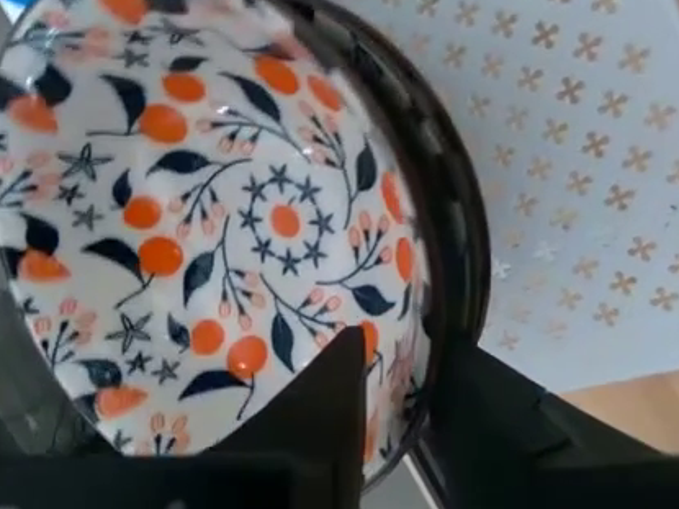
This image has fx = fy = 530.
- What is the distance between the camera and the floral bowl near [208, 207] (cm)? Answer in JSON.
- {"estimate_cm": 16.1}
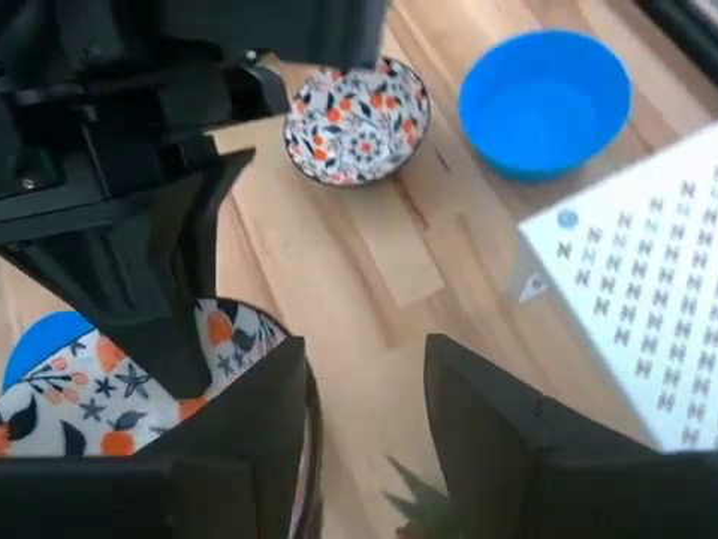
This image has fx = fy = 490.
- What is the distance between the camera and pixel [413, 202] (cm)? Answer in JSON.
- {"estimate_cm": 42.4}
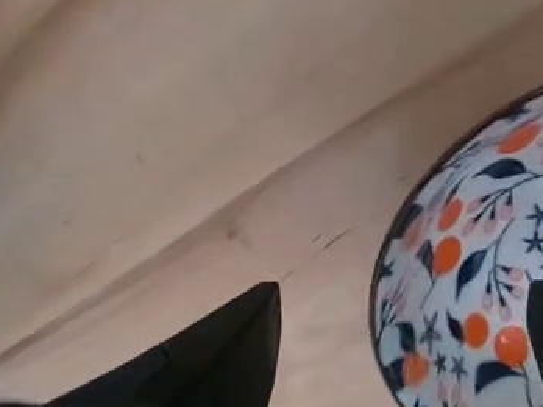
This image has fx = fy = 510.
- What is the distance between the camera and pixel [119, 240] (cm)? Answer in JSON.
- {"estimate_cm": 19.8}
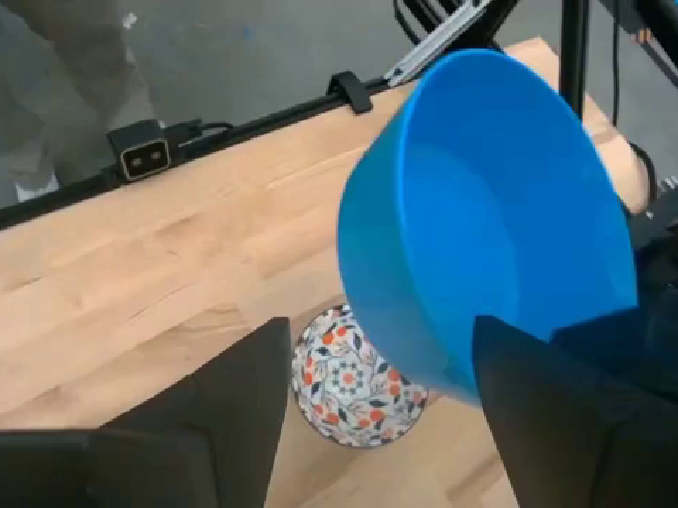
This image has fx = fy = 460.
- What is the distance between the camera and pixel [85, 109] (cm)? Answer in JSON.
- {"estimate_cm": 123.8}
